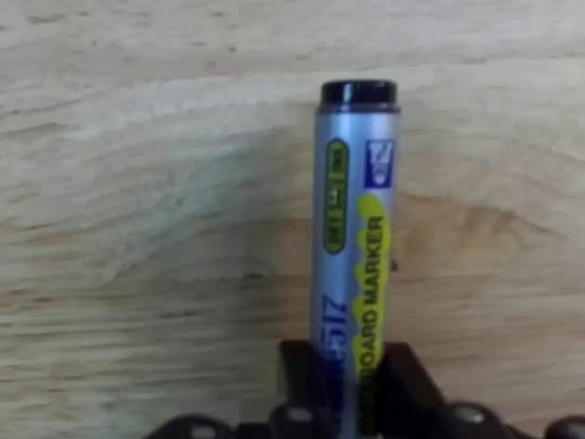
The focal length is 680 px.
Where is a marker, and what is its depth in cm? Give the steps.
Pixel: (357, 119)
Edges: (312, 274), (387, 278)
Size in the image = sqrt((387 - 312)**2 + (278 - 274)**2) = 75 px
True size ~ 1.7 cm
Depth = focal length * true size / size in the image = 680 * 1.7 / 75 = 15.4 cm
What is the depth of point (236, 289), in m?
0.181
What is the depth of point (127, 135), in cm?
17.0
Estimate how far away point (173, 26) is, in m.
0.163
